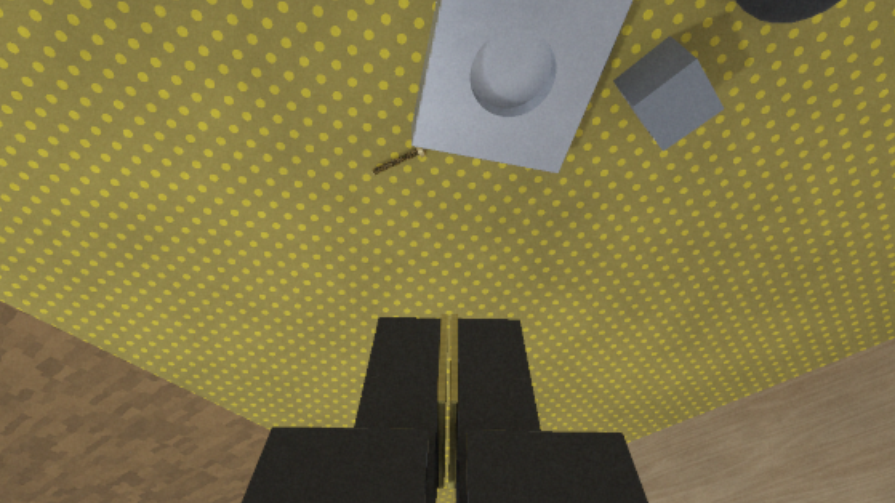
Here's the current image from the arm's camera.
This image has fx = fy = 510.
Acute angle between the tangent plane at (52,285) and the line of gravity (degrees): 90
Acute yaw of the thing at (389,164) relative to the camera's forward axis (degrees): 70
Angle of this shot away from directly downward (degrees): 39
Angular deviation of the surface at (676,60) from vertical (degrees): 0
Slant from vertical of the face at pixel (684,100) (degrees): 90
